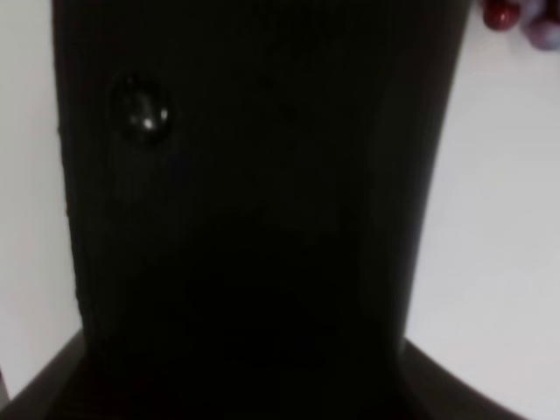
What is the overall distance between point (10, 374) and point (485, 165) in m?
0.300

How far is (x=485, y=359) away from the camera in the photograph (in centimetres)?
31.4

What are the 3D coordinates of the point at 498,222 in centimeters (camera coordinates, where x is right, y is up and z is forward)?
(12.2, -0.1, 30.9)

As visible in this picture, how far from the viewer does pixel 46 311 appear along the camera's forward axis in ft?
1.029

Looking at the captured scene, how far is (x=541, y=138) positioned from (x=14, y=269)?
31.0 cm

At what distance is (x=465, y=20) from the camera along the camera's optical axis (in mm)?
302

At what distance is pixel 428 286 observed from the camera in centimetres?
31.1

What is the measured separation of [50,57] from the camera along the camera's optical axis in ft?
0.999

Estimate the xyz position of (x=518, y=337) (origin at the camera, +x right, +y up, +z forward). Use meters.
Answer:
(0.135, -0.067, 0.313)

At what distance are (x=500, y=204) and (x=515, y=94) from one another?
6.2cm

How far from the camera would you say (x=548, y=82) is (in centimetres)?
30.4

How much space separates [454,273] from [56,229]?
0.230 meters

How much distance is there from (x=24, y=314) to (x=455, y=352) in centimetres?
25.1

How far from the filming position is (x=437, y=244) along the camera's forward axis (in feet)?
1.018

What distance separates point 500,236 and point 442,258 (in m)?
0.035

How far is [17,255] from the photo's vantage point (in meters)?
0.312

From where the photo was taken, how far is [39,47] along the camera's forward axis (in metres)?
0.304

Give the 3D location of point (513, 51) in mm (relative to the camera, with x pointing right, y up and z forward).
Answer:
(128, 95, 303)
